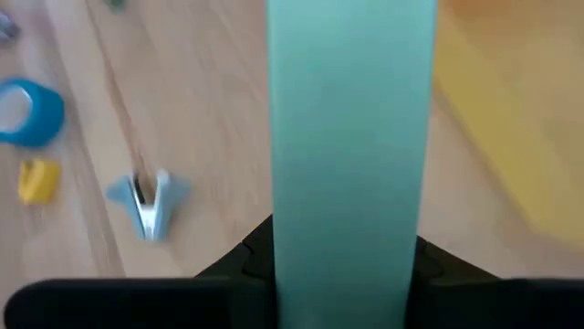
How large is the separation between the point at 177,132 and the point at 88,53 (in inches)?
5.56

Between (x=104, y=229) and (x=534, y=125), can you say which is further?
(x=104, y=229)

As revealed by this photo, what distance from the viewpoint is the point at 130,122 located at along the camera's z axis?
0.876ft

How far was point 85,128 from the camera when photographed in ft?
0.907

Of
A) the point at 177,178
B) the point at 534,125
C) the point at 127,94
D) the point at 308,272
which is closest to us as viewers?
the point at 308,272

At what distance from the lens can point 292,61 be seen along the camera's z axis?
0.158 feet

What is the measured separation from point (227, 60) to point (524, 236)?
0.843ft

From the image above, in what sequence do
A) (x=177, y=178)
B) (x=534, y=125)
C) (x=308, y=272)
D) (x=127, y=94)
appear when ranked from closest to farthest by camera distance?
(x=308, y=272), (x=534, y=125), (x=177, y=178), (x=127, y=94)

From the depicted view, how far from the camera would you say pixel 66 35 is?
305 millimetres

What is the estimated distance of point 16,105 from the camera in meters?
0.265

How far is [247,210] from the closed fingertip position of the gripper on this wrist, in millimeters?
128

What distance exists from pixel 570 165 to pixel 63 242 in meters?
0.395

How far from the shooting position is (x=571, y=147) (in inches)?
7.46

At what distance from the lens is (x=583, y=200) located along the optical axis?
18.2 cm

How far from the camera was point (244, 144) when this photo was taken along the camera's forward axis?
239 millimetres

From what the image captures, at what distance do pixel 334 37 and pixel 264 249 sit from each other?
4.8 cm

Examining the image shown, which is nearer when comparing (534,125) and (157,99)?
(534,125)

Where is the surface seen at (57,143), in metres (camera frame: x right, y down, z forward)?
(-0.226, -0.022, 0.280)

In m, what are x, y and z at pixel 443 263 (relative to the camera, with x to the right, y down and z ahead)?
(0.032, 0.021, 0.062)

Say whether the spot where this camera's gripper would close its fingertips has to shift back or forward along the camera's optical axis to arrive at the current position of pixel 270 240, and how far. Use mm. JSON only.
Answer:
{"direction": "back", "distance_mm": 37}

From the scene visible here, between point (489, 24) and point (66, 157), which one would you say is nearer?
point (489, 24)

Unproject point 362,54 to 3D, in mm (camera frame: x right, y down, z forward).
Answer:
(11, -18, 48)

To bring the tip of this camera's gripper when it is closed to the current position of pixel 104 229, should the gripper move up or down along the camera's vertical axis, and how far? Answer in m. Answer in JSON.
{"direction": "down", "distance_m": 0.037}

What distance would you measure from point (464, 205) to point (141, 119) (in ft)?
0.887

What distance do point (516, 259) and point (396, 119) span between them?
0.640ft

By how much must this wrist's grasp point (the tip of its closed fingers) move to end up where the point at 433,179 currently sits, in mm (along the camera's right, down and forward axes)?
(87, -9, 95)

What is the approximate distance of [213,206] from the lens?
234 mm
